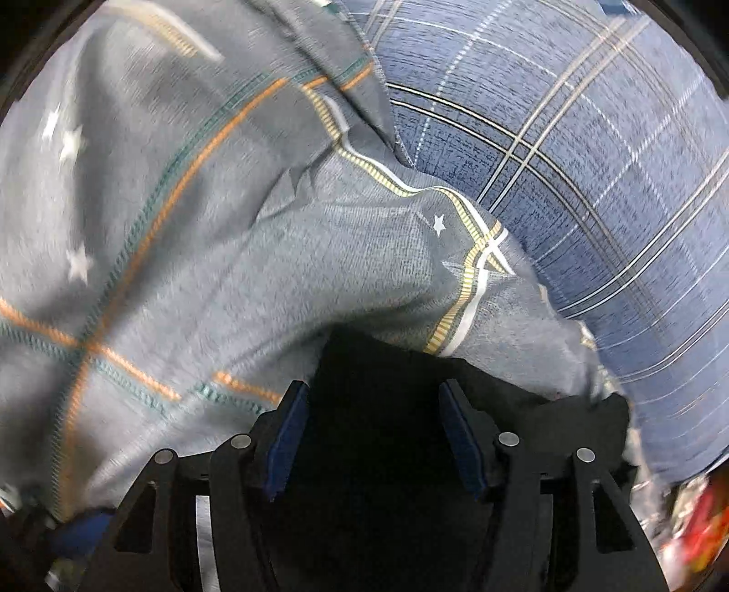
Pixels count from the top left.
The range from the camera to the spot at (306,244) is 0.153 m.
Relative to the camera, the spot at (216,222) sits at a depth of 0.133 m.
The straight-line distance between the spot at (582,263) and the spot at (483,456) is 0.203 m.
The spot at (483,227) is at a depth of 0.202 m.
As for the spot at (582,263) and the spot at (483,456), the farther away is the spot at (582,263).
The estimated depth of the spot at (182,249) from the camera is 0.124 m.
